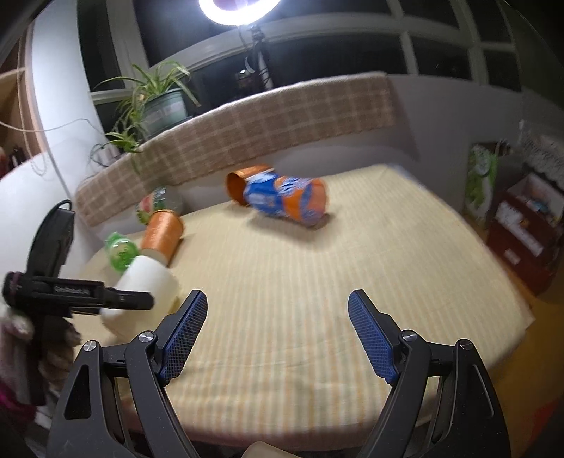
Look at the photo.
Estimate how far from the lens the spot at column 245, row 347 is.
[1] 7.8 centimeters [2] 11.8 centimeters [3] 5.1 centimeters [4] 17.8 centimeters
[4]
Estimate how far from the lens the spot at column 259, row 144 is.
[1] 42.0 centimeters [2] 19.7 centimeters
[1]
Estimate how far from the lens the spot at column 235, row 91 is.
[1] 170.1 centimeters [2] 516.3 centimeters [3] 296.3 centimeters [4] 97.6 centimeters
[4]
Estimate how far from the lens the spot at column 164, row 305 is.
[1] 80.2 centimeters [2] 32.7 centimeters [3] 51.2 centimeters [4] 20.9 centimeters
[4]
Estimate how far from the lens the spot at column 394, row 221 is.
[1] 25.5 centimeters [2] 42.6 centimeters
[1]
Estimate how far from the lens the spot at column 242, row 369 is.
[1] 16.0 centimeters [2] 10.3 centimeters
[1]
